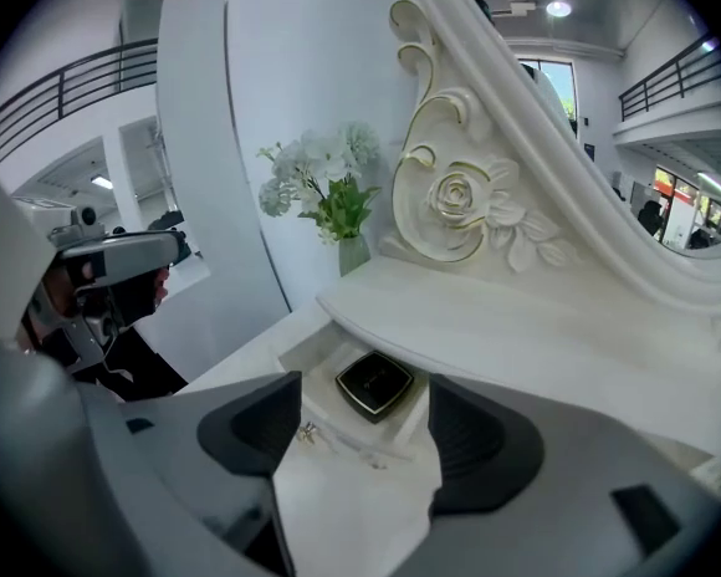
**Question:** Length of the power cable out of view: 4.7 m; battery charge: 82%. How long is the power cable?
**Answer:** The power cable is 4.7 m long.

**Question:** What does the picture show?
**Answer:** A gripper's two jaws reach toward an open drawer of a white dressing table with a dark, gold-trimmed case inside.

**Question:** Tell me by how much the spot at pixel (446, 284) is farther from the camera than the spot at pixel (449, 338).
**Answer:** 0.062 meters

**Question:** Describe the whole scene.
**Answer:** A gripper with black-padded jaws is in front of an ornate white dressing table, whose open drawer holds a black case with a gold-coloured edge. White flowers with green leaves stand in a vase beside a carved mirror frame with gold accents. Behind are white walls and upper-level railings, and the mirror reflects more of the bright room.

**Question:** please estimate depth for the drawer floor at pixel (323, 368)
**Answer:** 0.228 meters

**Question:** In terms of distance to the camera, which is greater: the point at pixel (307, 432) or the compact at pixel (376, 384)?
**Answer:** the compact

